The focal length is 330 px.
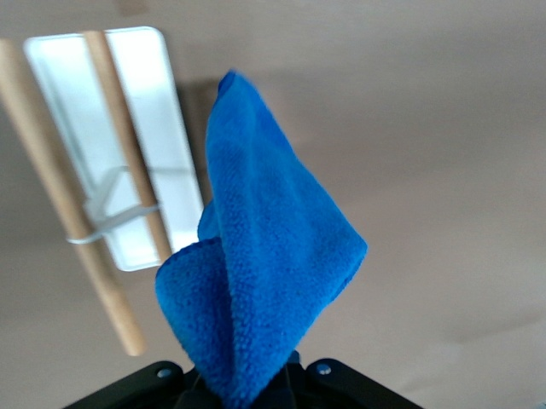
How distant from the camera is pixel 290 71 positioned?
0.327 m

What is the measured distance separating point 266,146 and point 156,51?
0.639ft

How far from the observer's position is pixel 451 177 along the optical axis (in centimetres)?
43.4

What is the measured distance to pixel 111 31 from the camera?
10.92 inches

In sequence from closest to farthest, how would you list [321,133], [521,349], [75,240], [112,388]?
[112,388], [75,240], [321,133], [521,349]

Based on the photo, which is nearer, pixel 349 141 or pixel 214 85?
pixel 214 85

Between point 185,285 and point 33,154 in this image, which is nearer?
point 185,285

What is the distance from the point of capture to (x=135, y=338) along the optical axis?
0.271 metres

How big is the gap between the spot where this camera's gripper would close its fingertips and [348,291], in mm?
349

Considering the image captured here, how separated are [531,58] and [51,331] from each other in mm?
656

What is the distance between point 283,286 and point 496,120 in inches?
17.06

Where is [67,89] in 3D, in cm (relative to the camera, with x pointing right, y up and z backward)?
(-18.2, 10.5, -28.7)

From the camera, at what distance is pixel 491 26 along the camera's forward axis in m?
0.354

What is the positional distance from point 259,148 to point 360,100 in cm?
24.1

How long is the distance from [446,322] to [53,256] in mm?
605

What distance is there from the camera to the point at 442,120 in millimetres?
392

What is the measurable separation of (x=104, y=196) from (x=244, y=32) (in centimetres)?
19.7

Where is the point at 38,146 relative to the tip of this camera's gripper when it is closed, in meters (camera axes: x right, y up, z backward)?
(-0.121, 0.096, -0.018)

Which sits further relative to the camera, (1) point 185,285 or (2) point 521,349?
(2) point 521,349

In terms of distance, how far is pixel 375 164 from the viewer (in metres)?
0.399

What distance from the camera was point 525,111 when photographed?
0.414 meters

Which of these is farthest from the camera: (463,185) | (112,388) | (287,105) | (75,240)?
(463,185)

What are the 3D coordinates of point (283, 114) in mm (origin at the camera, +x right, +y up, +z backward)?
(8, 98, -346)

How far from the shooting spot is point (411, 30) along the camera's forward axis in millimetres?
336

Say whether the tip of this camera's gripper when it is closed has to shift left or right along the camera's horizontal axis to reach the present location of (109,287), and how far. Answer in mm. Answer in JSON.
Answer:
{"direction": "left", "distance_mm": 111}

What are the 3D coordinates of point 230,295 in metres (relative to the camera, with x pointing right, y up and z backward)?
(-0.014, -0.027, -0.101)

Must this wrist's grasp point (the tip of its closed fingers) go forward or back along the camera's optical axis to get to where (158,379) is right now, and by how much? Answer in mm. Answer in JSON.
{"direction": "back", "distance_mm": 59}
